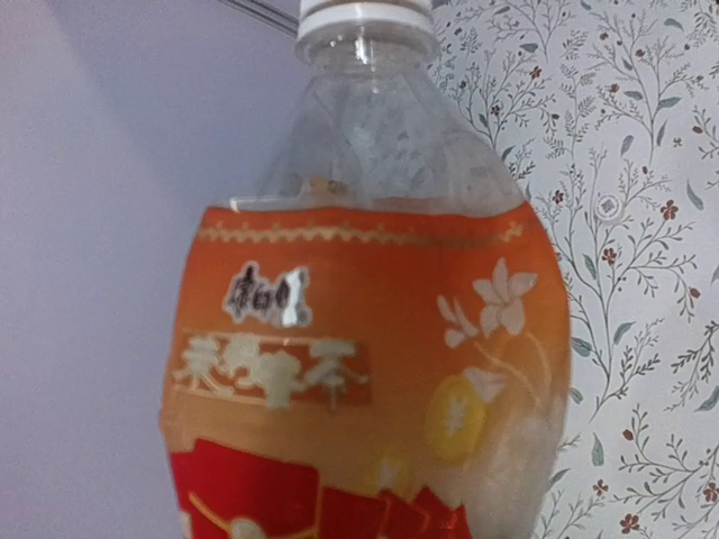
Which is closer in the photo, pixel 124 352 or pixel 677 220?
pixel 677 220

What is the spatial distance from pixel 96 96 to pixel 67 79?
2.64 inches

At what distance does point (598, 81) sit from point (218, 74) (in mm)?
652

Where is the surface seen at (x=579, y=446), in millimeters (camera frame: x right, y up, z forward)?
(203, -166, 282)

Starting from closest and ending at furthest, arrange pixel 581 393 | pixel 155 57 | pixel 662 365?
pixel 662 365 → pixel 581 393 → pixel 155 57

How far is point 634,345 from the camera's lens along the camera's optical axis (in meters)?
0.268

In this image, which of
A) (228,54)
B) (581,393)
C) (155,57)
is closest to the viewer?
(581,393)

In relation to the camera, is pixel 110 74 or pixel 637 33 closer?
pixel 637 33

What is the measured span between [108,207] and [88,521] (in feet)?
1.747

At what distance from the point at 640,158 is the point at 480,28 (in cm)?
35.3

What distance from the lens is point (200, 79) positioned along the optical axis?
635mm

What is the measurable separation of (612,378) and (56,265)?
2.372 feet

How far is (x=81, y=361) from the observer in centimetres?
47.8

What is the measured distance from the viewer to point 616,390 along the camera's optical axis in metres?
0.271

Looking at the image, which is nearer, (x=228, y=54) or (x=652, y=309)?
(x=652, y=309)

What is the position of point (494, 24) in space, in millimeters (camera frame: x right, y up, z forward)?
(212, 368, 481)

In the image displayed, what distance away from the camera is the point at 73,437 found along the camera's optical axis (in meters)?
0.449

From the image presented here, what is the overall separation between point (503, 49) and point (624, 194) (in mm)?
289

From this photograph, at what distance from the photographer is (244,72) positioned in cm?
69.2

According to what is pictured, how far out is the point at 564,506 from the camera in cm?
27.1

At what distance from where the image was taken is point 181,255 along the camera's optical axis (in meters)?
0.597

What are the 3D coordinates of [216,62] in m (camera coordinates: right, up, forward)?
(-0.279, 0.403, 0.656)

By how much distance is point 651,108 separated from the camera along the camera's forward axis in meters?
0.284
